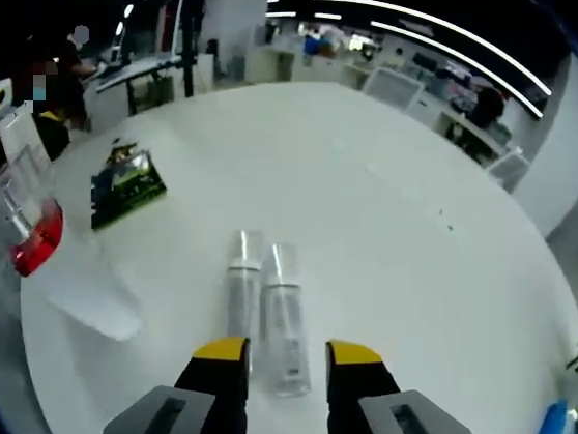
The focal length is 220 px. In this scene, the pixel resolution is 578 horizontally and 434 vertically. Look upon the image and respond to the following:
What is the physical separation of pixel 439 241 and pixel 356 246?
145 mm

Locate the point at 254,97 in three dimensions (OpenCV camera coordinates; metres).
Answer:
(-0.096, -0.341, 0.553)

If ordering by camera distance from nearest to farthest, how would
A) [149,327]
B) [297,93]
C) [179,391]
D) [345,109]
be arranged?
1. [179,391]
2. [149,327]
3. [345,109]
4. [297,93]

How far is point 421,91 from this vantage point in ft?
4.240

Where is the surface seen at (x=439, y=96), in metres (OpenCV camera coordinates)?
(2.174, -1.827, 2.286)

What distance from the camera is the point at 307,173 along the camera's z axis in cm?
31.5

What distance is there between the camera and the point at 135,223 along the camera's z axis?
0.215 meters

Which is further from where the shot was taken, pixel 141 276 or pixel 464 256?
pixel 464 256

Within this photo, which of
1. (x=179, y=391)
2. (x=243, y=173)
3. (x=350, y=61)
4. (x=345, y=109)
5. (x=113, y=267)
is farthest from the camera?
(x=350, y=61)

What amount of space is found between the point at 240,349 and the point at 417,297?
7.89 inches

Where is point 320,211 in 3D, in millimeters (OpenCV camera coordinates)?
(38, -6, 264)

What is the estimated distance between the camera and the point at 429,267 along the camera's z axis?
8.96 inches

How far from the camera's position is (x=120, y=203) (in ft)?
0.750

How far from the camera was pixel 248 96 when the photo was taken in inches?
21.82

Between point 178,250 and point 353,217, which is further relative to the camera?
point 353,217

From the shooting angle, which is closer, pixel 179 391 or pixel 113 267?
pixel 179 391

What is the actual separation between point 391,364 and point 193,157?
368 mm

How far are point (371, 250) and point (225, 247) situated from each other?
0.520 ft

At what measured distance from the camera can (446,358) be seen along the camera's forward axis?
14.8cm

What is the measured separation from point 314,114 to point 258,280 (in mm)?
464

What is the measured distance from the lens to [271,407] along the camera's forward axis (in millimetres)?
117

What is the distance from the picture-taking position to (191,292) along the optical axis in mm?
173

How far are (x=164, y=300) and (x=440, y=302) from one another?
29.2 cm
